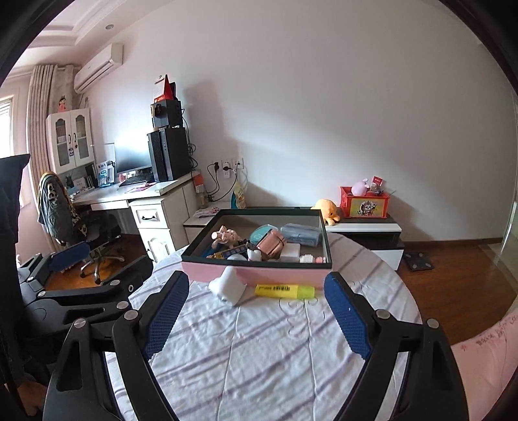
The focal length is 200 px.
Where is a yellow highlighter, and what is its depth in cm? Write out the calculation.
Position in the image: (285, 290)
Edges: (254, 290), (315, 293)
Size in the image = sqrt((315 - 254)**2 + (293 - 290)**2) = 61 px
True size ~ 10.4 cm
Depth = focal length * true size / size in the image = 200 * 10.4 / 61 = 34.1 cm
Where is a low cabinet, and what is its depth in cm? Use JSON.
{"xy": [366, 227], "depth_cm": 112.2}
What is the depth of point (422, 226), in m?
1.324
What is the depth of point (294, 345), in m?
0.234
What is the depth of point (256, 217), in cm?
55.0
